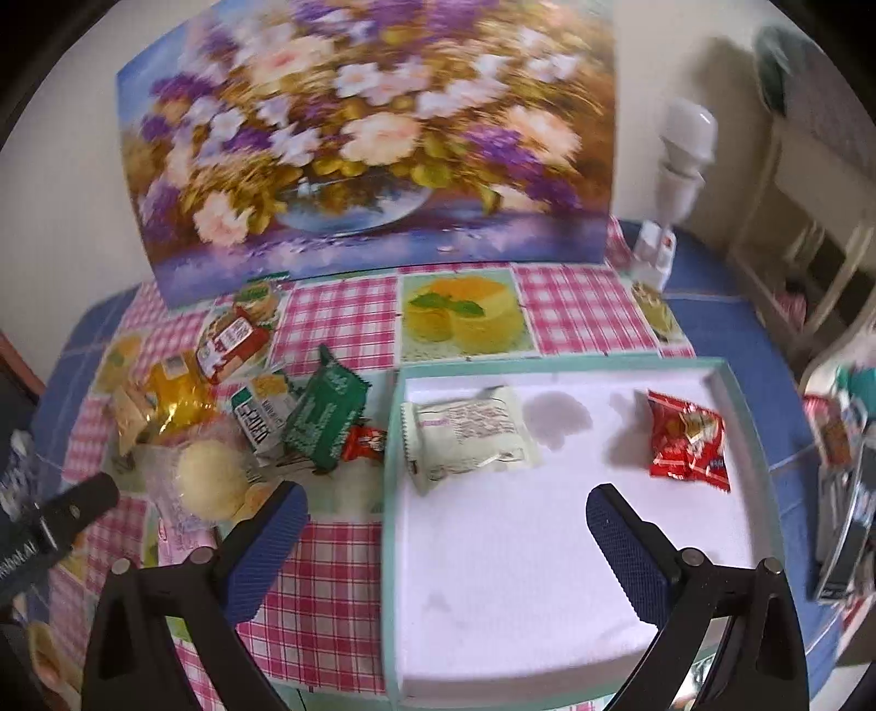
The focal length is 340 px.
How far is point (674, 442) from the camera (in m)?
0.19
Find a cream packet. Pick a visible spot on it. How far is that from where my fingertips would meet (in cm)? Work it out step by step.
Where the fingertips would meet: pixel (446, 477), depth: about 12.9 cm
Cream packet: pixel (468, 432), depth: about 22.2 cm
Forward = object depth - fingertip depth = 22.2 - 12.9 = 9.3 cm
Right of the fingertips: about 1.6 cm
Down from the fingertips: about -0.4 cm
Distance = sqrt(forward^2 + right^2 + down^2) = sqrt(9.3^2 + 1.6^2 + (-0.4)^2) = 9.4 cm
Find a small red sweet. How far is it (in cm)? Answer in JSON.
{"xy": [364, 441], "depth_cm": 22.9}
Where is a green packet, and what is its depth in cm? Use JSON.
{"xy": [326, 421], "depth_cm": 22.2}
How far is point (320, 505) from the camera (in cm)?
22.0
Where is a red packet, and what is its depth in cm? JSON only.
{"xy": [687, 438], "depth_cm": 18.5}
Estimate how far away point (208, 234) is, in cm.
30.3
